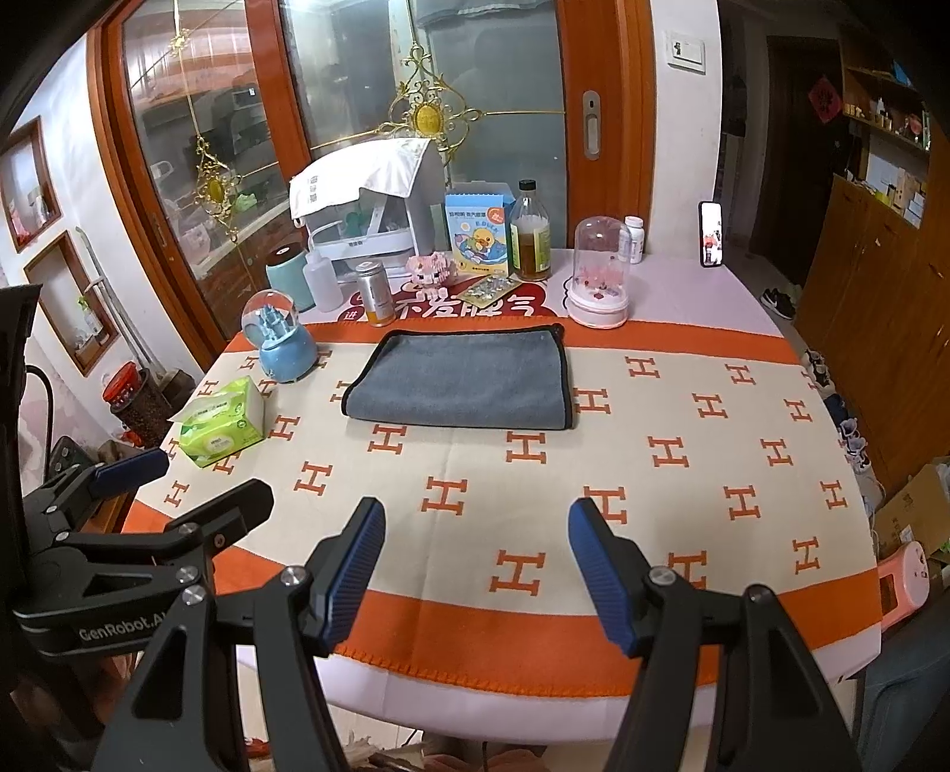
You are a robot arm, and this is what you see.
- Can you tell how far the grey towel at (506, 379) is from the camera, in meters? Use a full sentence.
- Along the camera's viewing axis, the grey towel at (506, 379) is 0.478 meters out.
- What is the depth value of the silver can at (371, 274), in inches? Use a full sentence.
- From the lens, the silver can at (371, 274) is about 21.9 inches away.
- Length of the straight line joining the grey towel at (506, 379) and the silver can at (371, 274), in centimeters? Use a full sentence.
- A straight line from the grey towel at (506, 379) to the silver can at (371, 274) would be 29.2 centimeters long.
